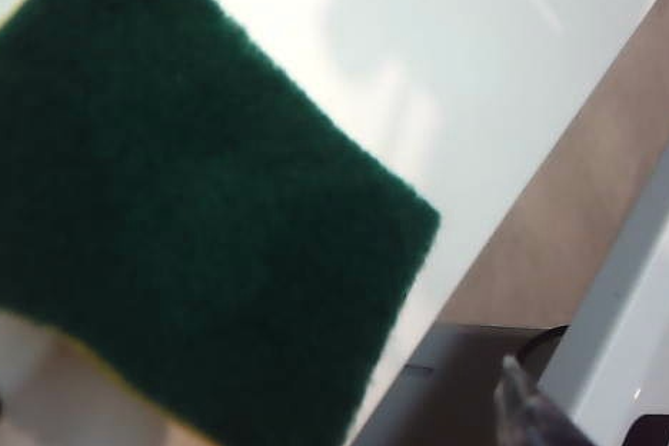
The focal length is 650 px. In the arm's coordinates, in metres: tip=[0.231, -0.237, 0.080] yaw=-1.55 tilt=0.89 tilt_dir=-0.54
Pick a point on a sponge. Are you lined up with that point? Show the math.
Sponge: at (120, 177)
Spot straight below the gripper: (176, 366)
Offset right in the image ≈ -0.013 m
Offset up in the image ≈ 0.032 m
Image right, in the arm's axes = (cos(yaw), sin(yaw)) = (cos(-1.55), sin(-1.55)) = (0.021, -1.000)
Image up, in the arm's axes = (-sin(yaw), cos(yaw)) = (1.000, 0.021)
Move = offset right * image right + offset up * image up = -0.013 * (0.021, -1.000) + 0.032 * (1.000, 0.021) = (0.032, 0.014) m
Target = tip + move = (0.231, -0.237) + (0.032, 0.014) = (0.263, -0.223) m
Length of the move = sqrt(0.032^2 + 0.014^2) = 0.035 m
Lined up (within 0.02 m)? 0.035 >= 0.02, so no
